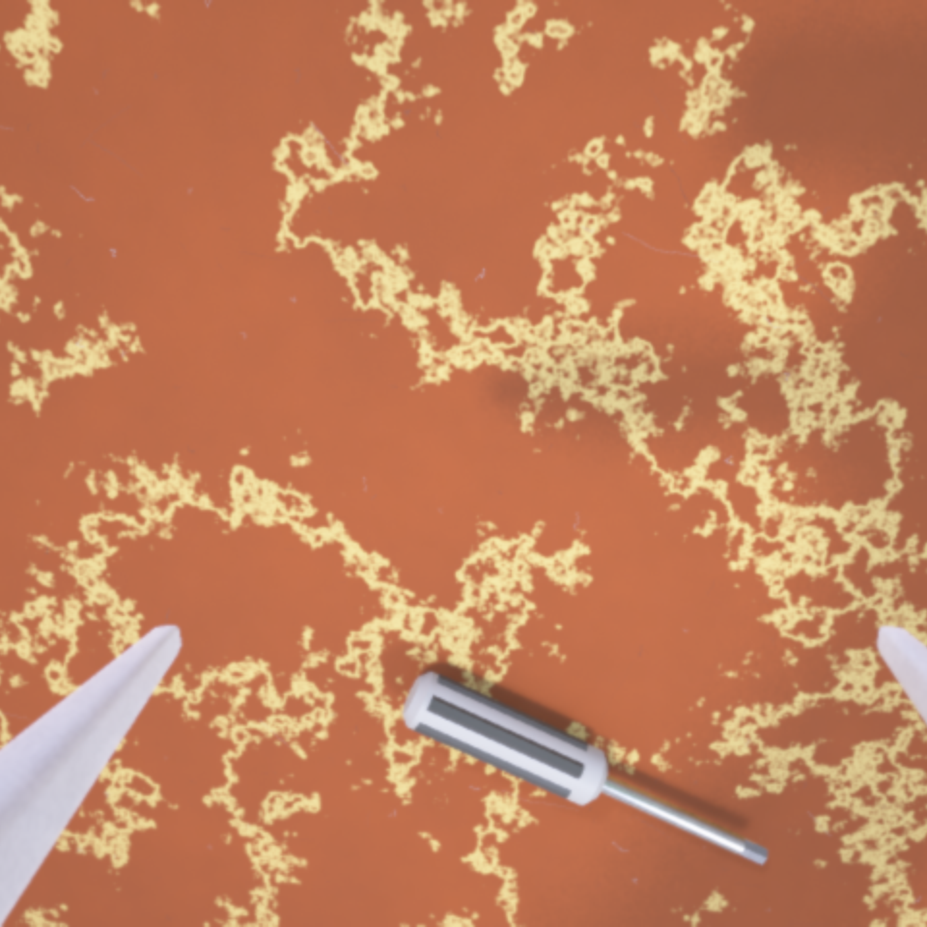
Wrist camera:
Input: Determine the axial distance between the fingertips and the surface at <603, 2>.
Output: Roughly 14.1 cm
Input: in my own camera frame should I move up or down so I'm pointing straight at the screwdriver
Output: Down
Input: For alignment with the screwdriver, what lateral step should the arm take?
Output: Right: 0.6 cm
